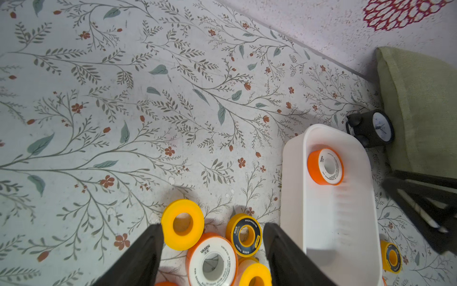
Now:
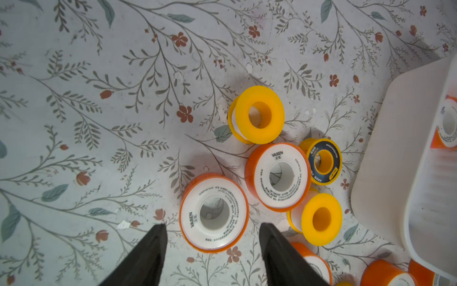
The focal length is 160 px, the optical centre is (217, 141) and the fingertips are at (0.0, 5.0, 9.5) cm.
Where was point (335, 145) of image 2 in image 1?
[252, 218]
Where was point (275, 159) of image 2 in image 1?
[205, 254]
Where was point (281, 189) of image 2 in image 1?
[216, 277]
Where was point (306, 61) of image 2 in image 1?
[216, 157]
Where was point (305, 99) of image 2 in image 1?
[223, 186]
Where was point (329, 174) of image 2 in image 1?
[253, 243]
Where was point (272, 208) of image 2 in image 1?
out of view
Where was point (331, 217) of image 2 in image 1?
[264, 282]
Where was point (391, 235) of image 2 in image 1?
out of view
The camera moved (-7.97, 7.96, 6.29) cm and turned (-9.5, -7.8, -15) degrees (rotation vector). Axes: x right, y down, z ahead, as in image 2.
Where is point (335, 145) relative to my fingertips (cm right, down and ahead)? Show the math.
In image 1: (252, 218)
Lens distortion: small
Corrected for the turn = (252, 218) rotated by (9.5, 7.8, 15) degrees = (255, 198)
Parallax in x = 255 - 335 = -80 px
Pixels from centre = 255 - 217 = 38 px
Depth = (focal length × move right - pixels from centre × move ahead) / parallax = (160 × (-7.97) - 38 × 6.29) / (-80) = (-1275.2 - 239.02) / (-80) = -1514.22 / (-80) = 18.9 cm
Right of the camera = (x - centre x) × depth / focal length = (335 - 217) × 18.9 / 160 = 13.9 cm
Down from the camera = (y - centre y) × depth / focal length = (145 - 141) × 18.9 / 160 = 0.5 cm
Offset = (right, down, depth) - fingertips = (13.9, 0.5, 18.9) - (0.0, 5.0, 9.5) = (13.9, -4.5, 9.4) cm
Would closing now pinch that exact spot? no
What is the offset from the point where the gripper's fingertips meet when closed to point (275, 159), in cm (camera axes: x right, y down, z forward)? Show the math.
In image 1: (205, 254)
Lens distortion: small
Corrected for the turn = (205, 254) rotated by (9.5, 7.8, 15) degrees = (204, 214)
Parallax in x = 204 - 275 = -71 px
Pixels from centre = 204 - 217 = -13 px
Depth = (focal length × move right - pixels from centre × move ahead) / parallax = (160 × (-7.97) - (-13) × 6.29) / (-71) = (-1275.2 - (-81.77)) / (-71) = -1193.43 / (-71) = 16.8 cm
Right of the camera = (x - centre x) × depth / focal length = (275 - 217) × 16.8 / 160 = 6.1 cm
Down from the camera = (y - centre y) × depth / focal length = (159 - 141) × 16.8 / 160 = 1.9 cm
Offset = (right, down, depth) - fingertips = (6.1, 1.9, 16.8) - (0.0, 5.0, 9.5) = (6.1, -3.1, 7.3) cm
Would closing now pinch that exact spot? no
